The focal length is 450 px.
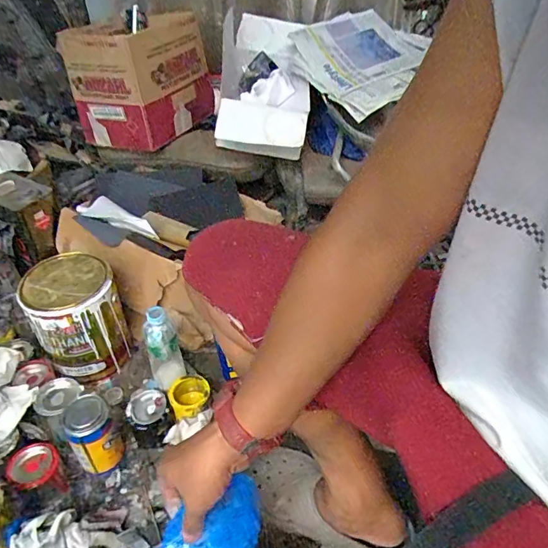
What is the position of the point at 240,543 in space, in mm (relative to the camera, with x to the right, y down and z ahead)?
(-34, 273, 461)

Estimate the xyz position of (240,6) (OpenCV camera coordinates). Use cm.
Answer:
(-9.4, -76.4, 128.0)

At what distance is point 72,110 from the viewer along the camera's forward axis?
4.779 ft

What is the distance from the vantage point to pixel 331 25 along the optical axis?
4.015 ft

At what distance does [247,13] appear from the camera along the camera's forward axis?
1.287 m

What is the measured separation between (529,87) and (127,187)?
107.0cm

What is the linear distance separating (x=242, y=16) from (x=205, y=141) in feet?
1.201

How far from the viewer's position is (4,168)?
103.5 cm

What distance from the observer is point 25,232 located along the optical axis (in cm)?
100.1

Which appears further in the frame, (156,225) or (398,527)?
(156,225)

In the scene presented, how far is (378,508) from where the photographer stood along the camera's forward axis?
62.0 cm

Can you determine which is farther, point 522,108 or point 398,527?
point 398,527

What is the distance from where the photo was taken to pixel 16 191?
1006 millimetres

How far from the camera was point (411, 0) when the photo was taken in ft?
3.942

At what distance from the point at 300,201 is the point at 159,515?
745 millimetres

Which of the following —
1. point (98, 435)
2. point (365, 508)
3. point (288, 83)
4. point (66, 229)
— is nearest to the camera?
point (365, 508)

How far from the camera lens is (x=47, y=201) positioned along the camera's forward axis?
99.1 centimetres

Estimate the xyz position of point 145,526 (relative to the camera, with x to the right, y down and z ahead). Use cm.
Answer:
(-20.2, 39.6, 71.3)

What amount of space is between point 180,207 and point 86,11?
1.035 meters

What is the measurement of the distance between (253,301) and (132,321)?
0.592 meters

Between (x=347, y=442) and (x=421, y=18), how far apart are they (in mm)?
1117

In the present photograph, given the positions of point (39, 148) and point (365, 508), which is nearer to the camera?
point (365, 508)

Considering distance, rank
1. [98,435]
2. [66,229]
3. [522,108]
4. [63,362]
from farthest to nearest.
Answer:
[66,229] → [63,362] → [98,435] → [522,108]
